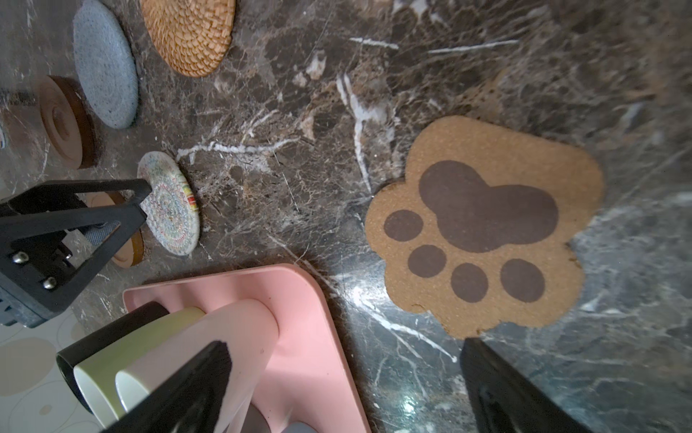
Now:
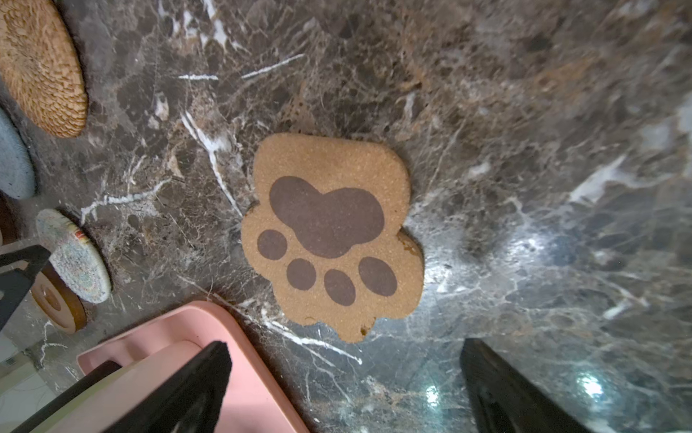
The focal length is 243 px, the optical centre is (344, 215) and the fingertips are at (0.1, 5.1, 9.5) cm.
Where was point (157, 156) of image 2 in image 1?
[291, 113]
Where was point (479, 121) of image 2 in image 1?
out of view
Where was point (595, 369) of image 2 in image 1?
out of view
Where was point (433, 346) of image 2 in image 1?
[552, 362]
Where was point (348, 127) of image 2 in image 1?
[541, 124]
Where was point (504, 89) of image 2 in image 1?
out of view
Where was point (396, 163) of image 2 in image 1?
[598, 171]
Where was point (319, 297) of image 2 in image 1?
[439, 288]
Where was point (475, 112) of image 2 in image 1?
out of view
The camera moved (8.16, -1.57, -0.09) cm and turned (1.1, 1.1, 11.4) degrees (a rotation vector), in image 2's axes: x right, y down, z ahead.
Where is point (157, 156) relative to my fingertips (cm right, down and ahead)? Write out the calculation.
In image 1: (291, 113)
Lens distortion: small
Corrected for the turn = (291, 113) rotated by (-1.1, -1.1, -11.4) degrees = (268, 131)
Disparity in x = 268 - 157 = 111 px
Pixels from centre = 268 - 344 = -76 px
Depth = (focal length · move right - pixels from centre · move ahead) / disparity = (243 · 8.16 - (-76) · (-0.09)) / 111 = (1982.88 - 6.84) / 111 = 1976.04 / 111 = 17.8 cm
Right of the camera ≈ -13.8 cm
Down from the camera ≈ -4.0 cm
Offset = (right, down, depth) - fingertips = (-13.8, -4.0, 17.8) - (0.1, 5.1, 9.5) = (-13.9, -9.1, 8.3) cm
Would closing now pinch that exact spot? no
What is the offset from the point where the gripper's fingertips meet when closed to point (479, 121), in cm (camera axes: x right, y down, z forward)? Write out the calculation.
In image 1: out of view, so can't triangulate
Depth by eye ≈ 10.1 cm
Right of the camera ≈ 5.6 cm
Down from the camera ≈ -3.7 cm
Offset = (right, down, depth) - fingertips = (5.6, -3.7, 10.1) - (0.1, 5.1, 9.5) = (5.5, -8.8, 0.6) cm
Would closing now pinch that exact spot? no
